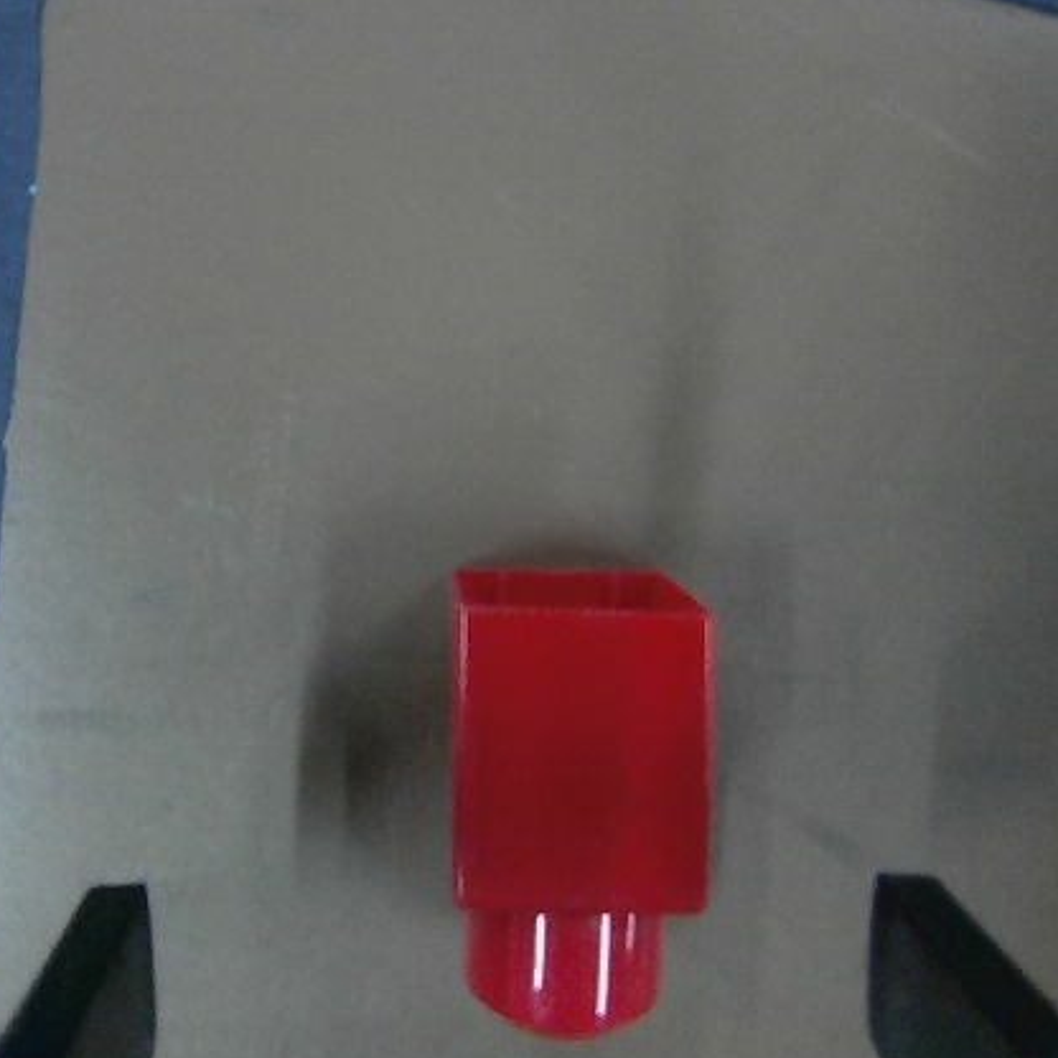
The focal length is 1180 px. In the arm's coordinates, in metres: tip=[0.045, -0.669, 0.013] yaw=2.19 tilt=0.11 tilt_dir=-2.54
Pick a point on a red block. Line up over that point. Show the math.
Red block: pixel (583, 797)
Going straight down, the gripper lands at: (504, 906)
Offset right in the picture ≈ 0.008 m
Offset up in the picture ≈ 0.020 m
Picture right, in the arm's axes = (cos(yaw), sin(yaw)) = (cos(2.19), sin(2.19)) = (-0.580, 0.814)
Picture up, in the arm's axes = (-sin(yaw), cos(yaw)) = (-0.814, -0.580)
Move = offset right · picture right + offset up · picture up = 0.008 · (-0.580, 0.814) + 0.020 · (-0.814, -0.580) = (-0.021, -0.005) m
Target = tip + move = (0.045, -0.669) + (-0.021, -0.005) = (0.024, -0.674) m
Length of the move = √((-0.021)² + (-0.005)²) = 0.022 m
Already lined up (within 0.02 m)? 0.022 ≥ 0.02, so no
